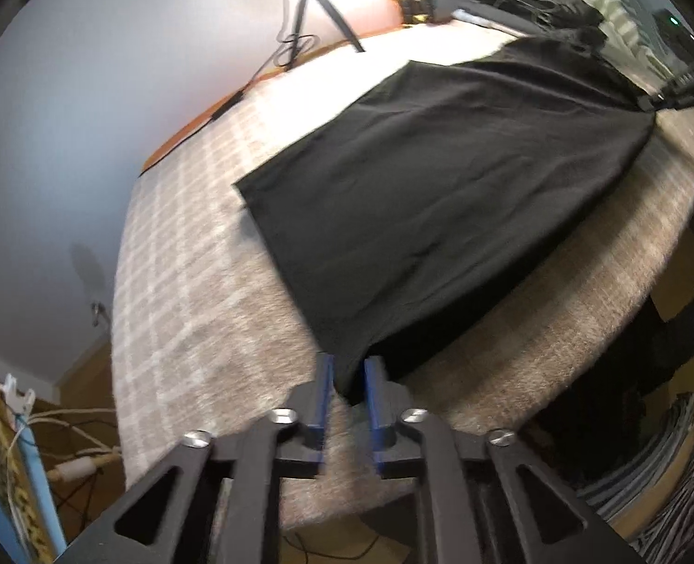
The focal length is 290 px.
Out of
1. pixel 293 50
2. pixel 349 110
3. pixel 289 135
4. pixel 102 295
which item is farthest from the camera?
pixel 102 295

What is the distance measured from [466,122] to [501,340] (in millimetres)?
179

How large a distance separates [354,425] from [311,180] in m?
0.17

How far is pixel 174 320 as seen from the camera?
20.1 cm

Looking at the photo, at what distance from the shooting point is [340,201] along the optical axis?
0.19 metres

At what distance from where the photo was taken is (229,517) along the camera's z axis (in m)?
0.04

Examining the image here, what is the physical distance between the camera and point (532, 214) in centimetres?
14.6

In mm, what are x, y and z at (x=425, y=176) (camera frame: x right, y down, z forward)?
(54, -73, 183)

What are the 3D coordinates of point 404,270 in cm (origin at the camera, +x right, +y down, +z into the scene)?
(3.2, -0.6, 15.7)

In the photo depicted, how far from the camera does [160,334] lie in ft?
0.66

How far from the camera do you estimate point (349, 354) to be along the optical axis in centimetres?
14.3

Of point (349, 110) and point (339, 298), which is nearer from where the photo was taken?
point (339, 298)

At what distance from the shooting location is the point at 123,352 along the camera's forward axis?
210 millimetres

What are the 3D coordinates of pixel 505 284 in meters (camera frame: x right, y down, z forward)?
(0.082, 0.001, 0.132)

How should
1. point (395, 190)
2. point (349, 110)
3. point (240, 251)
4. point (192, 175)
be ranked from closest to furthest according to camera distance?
point (395, 190) < point (240, 251) < point (349, 110) < point (192, 175)

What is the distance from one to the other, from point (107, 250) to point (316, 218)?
27.98 inches

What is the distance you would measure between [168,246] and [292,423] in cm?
25.5

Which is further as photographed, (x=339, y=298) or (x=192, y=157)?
(x=192, y=157)

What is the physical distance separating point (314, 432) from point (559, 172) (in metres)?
0.22

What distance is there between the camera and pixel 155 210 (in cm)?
30.4

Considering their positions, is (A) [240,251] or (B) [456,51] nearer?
(A) [240,251]

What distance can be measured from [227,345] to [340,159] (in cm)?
15.9

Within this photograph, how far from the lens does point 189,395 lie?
0.17 m
